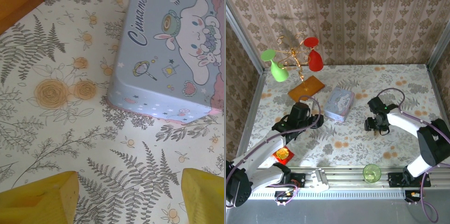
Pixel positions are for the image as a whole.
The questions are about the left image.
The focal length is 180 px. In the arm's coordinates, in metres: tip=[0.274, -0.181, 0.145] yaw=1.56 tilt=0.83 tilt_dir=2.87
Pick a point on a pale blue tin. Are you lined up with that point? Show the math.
Pale blue tin: at (171, 61)
Spot straight below the gripper: (99, 178)
Gap right in the image ≈ 0.063 m
Gap up in the image ≈ 0.118 m
Image right, in the arm's axes = (cos(yaw), sin(yaw)) = (cos(1.56), sin(1.56)) = (0.011, 1.000)
Image up, in the arm's axes = (-sin(yaw), cos(yaw)) = (-1.000, 0.011)
Move = gap right × image right + gap up × image up = 0.063 × (0.011, 1.000) + 0.118 × (-1.000, 0.011) = (-0.117, 0.064) m
Target = tip + move = (0.274, -0.181) + (-0.117, 0.064) = (0.157, -0.117) m
Distance to move = √((-0.117)² + 0.064²) = 0.133 m
Lined up (within 0.02 m)? 0.133 ≥ 0.02, so no
